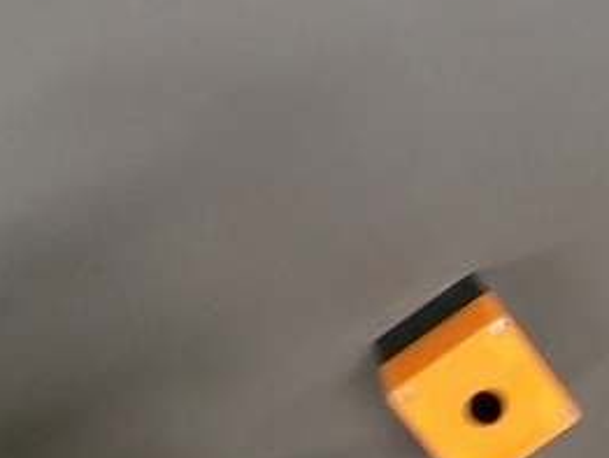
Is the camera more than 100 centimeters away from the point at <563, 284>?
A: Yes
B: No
B
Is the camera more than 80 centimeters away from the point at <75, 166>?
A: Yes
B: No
B
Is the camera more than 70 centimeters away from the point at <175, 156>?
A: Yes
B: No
B
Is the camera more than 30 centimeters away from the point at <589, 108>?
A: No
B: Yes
B
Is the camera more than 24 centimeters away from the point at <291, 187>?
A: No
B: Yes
B
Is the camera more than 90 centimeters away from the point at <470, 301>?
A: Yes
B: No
B
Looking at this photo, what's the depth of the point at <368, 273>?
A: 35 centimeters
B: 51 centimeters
B
